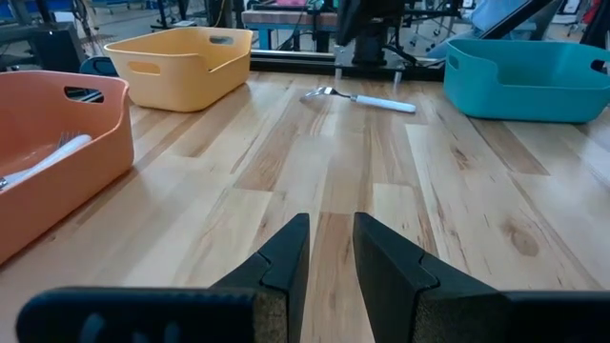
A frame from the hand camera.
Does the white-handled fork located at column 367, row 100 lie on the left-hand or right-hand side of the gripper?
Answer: right
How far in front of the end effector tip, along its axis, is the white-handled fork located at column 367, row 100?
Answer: 36.3 cm
